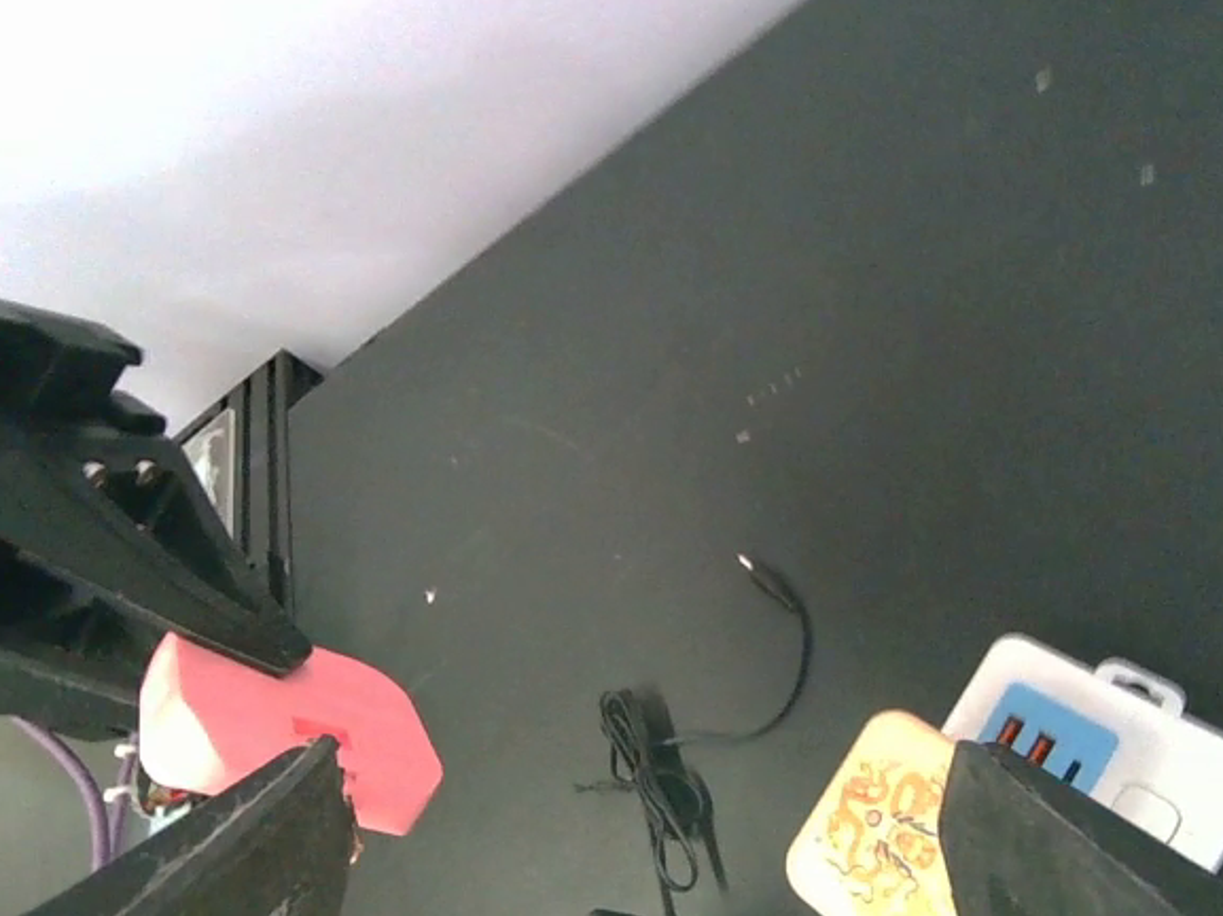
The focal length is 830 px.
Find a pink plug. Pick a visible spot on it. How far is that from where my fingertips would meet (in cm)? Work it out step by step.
Where the fingertips would meet: at (647, 787), depth ≈ 9.6 cm
Pink plug: at (219, 717), depth ≈ 16.9 cm
Forward = object depth − fingertip depth = 16.9 − 9.6 = 7.3 cm
Right of the fingertips ≈ -8.6 cm
Down from the fingertips ≈ 1.2 cm
Straight-line distance = √(forward² + right² + down²) = √(7.3² + (-8.6)² + 1.2²) = 11.3 cm
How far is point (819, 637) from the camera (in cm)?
33.8
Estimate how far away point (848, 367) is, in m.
0.387
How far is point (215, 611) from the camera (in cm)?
18.7
